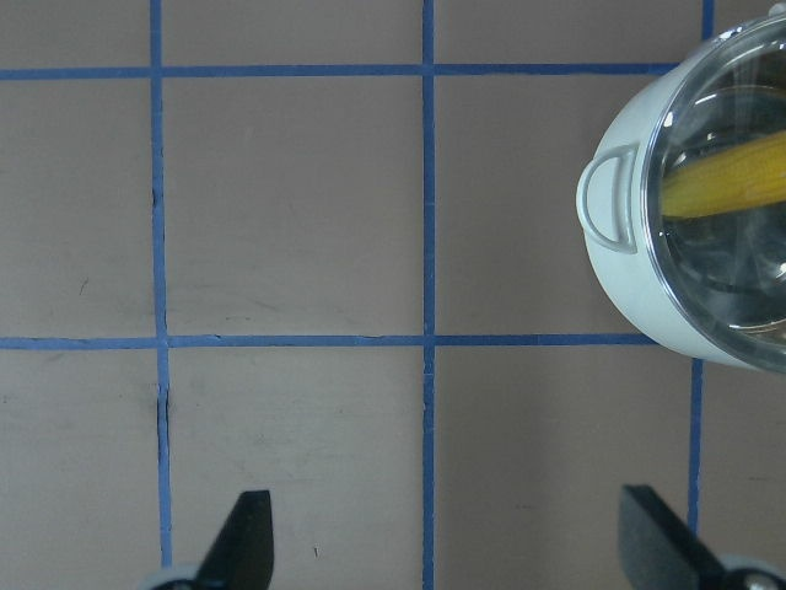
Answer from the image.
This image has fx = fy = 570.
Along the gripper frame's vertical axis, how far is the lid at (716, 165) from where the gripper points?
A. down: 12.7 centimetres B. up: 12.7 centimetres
B. up: 12.7 centimetres
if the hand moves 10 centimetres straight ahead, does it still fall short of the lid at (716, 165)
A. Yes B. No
A. Yes
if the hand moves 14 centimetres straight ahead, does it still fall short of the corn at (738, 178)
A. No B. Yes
B. Yes
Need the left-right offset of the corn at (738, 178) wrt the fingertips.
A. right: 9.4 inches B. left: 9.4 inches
A. right: 9.4 inches
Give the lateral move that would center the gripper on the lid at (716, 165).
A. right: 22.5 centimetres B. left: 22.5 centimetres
A. right: 22.5 centimetres
